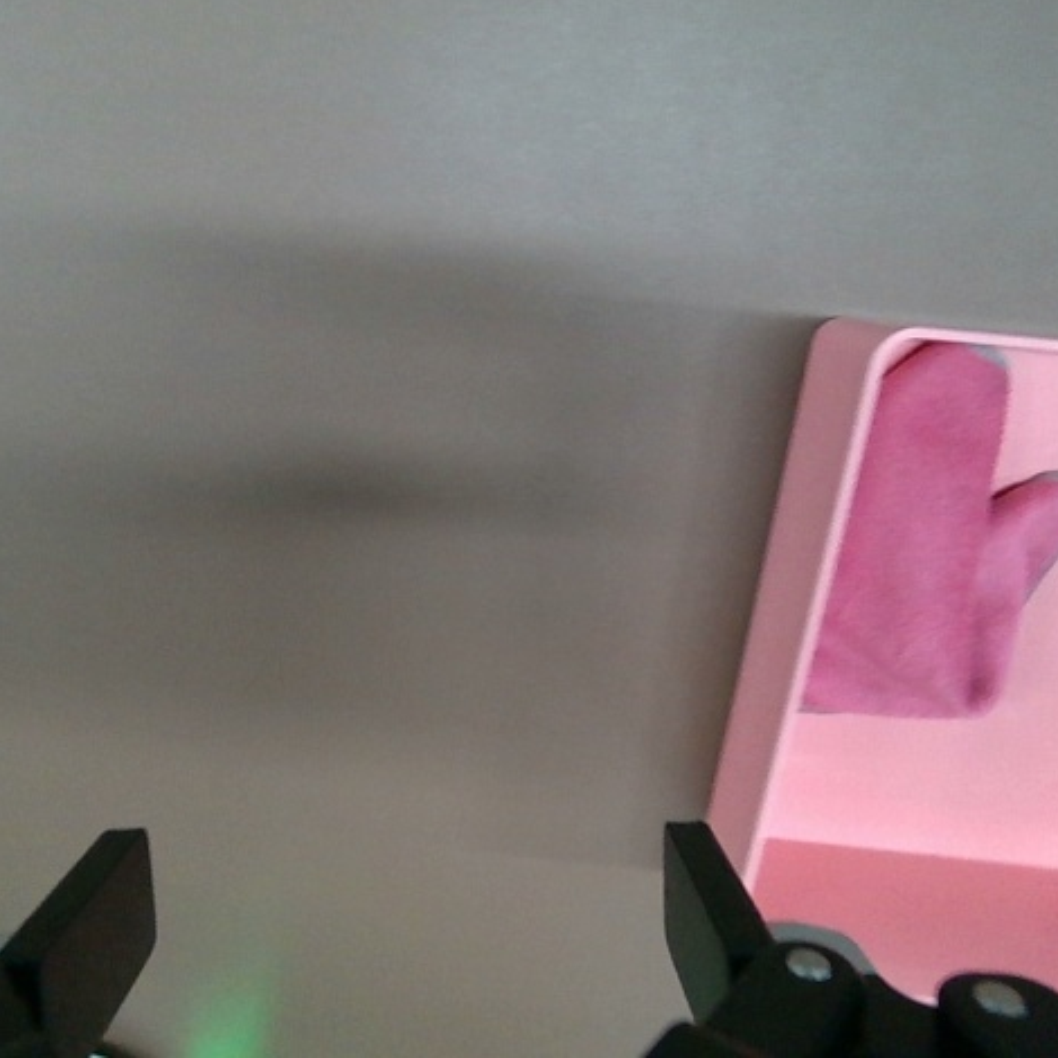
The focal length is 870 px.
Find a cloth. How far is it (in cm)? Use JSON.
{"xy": [930, 550], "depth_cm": 40.5}
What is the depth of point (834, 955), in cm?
10.5
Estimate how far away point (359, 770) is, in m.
0.515
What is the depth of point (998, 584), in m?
0.418
